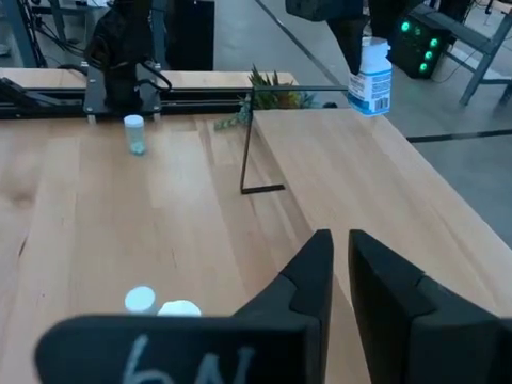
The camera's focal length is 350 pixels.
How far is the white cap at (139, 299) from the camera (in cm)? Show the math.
True span ≈ 2.7 cm
Edge pixels: (125, 299), (155, 299)
Span in pixels = 155 - 125 = 30 px
Distance = focal length * true span / span in pixels = 350 * 2.7 / 30 = 31.5 cm
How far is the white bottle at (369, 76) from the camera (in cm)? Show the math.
True span ≈ 8.8 cm
Edge pixels: (368, 115), (372, 38)
Span in pixels = sqrt((372 - 368)^2 + (115 - 38)^2) = 77 px
Distance = focal length * true span / span in pixels = 350 * 8.8 / 77 = 40.0 cm
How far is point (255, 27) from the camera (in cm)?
374.3
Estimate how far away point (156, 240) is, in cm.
45.1
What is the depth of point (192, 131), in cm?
64.6
